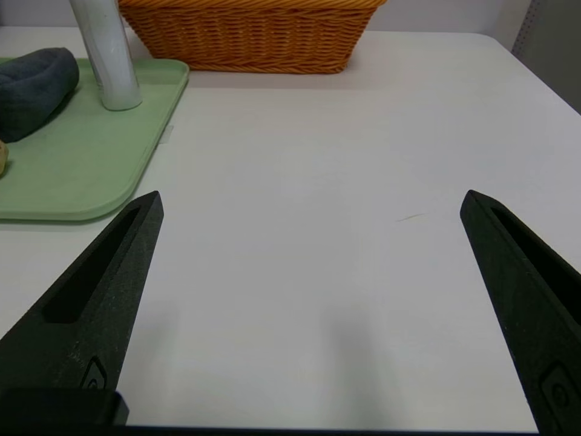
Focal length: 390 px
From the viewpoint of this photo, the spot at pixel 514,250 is 3.7 in away.
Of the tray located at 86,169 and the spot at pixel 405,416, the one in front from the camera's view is the spot at pixel 405,416.
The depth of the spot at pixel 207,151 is 13.2 in.
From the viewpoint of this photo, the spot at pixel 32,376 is 2.3 in away.
